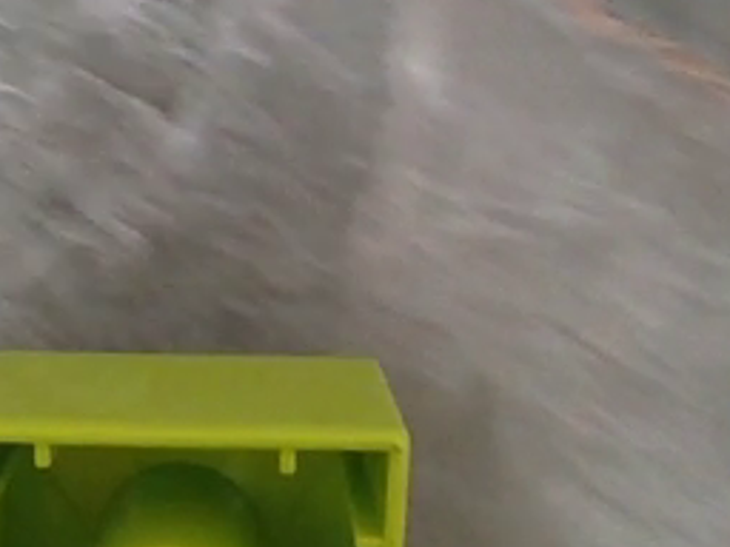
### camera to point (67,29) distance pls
The picture puts point (67,29) at a depth of 9.6 centimeters.

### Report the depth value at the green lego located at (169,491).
Seen from the camera, the green lego located at (169,491) lies at a depth of 8.6 centimeters.

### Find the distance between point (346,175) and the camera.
From where the picture was taken, point (346,175) is about 10.2 centimeters away.

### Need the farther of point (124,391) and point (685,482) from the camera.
Given point (124,391) and point (685,482), the farther one from the lens is point (685,482).

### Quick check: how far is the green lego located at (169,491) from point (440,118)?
Straight-line distance, the green lego located at (169,491) to point (440,118): 4.1 centimeters.

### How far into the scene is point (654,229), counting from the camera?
The camera sees point (654,229) at a depth of 10.6 centimeters.

